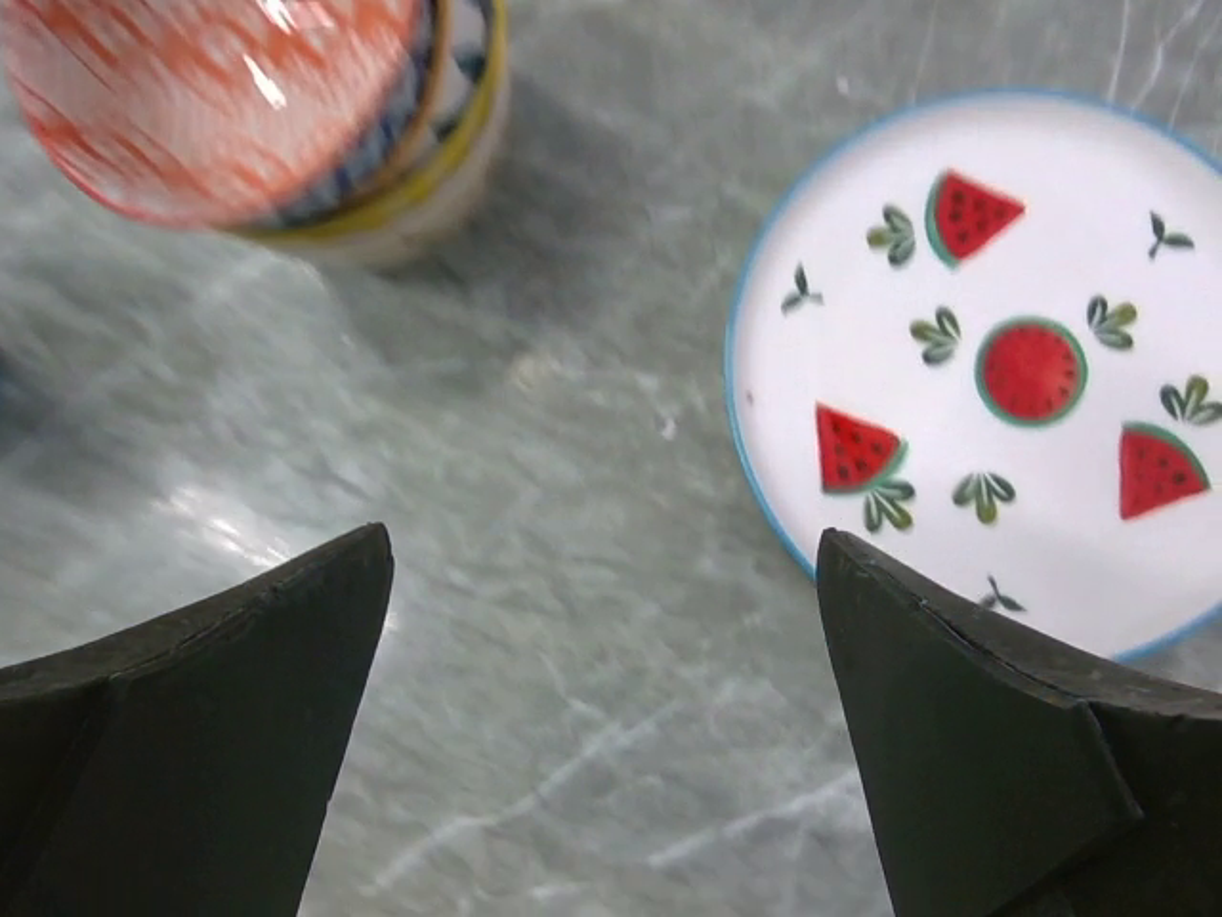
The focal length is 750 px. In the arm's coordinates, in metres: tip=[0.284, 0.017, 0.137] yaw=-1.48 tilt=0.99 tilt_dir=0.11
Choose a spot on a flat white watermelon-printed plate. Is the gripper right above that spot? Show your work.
Flat white watermelon-printed plate: pixel (1012, 363)
Spot straight below the gripper: (627, 543)
Error right in the image ≈ 0.145 m
Error up in the image ≈ 0.066 m
Image right, in the arm's axes = (cos(yaw), sin(yaw)) = (cos(-1.48), sin(-1.48)) = (0.091, -0.996)
Image up, in the arm's axes = (-sin(yaw), cos(yaw)) = (0.996, 0.091)
Move = error right × image right + error up × image up = 0.145 × (0.091, -0.996) + 0.066 × (0.996, 0.091) = (0.079, -0.138) m
Target = tip + move = (0.284, 0.017) + (0.079, -0.138) = (0.363, -0.121) m
Distance to move = √(0.079² + (-0.138)²) = 0.159 m
Lined up (within 0.02 m)? 0.159 ≥ 0.02, so no
